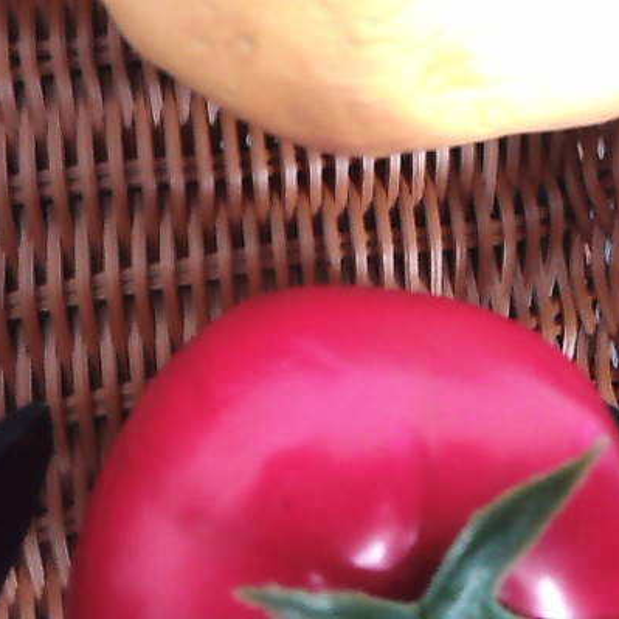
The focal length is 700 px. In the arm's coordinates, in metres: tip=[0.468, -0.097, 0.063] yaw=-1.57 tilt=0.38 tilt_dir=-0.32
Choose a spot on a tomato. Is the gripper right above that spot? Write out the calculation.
Tomato: pixel (365, 466)
Where the gripper would land: (319, 416)
Gap right in the image: about -0.001 m
Gap up in the image: about 0.006 m (as if seen from straight overhead; perspective puts the point's pixel below the landing spot)
Image right, in the arm's axes = (cos(yaw), sin(yaw)) = (cos(-1.57), sin(-1.57)) = (0.001, -1.000)
Image up, in the arm's axes = (-sin(yaw), cos(yaw)) = (1.000, 0.001)
Move = gap right * image right + gap up * image up = -0.001 * (0.001, -1.000) + 0.006 * (1.000, 0.001) = (0.006, 0.001) m
Goal = tip + move = (0.468, -0.097) + (0.006, 0.001) = (0.474, -0.096) m
Length of the move = sqrt(0.006^2 + 0.001^2) = 0.006 m
Lined up (within 0.02 m)? 0.006 < 0.02, so yes
